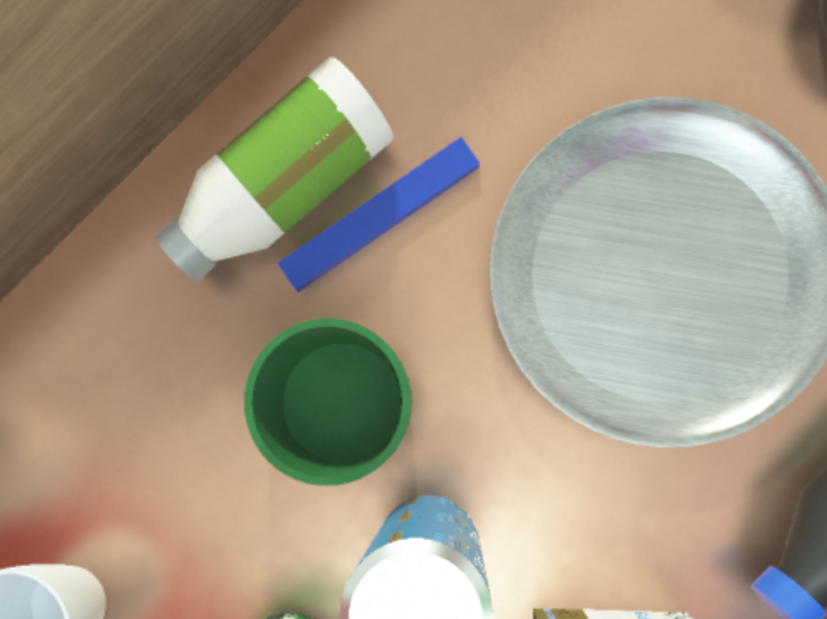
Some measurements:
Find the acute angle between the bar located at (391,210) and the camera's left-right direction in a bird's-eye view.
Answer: 34 degrees
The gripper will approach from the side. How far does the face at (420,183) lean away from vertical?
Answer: 90 degrees
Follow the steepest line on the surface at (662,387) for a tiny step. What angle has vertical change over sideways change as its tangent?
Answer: 0 degrees
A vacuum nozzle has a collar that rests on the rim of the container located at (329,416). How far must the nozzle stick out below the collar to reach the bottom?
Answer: 0.05 m
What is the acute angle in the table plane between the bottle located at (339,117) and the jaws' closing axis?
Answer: 40 degrees
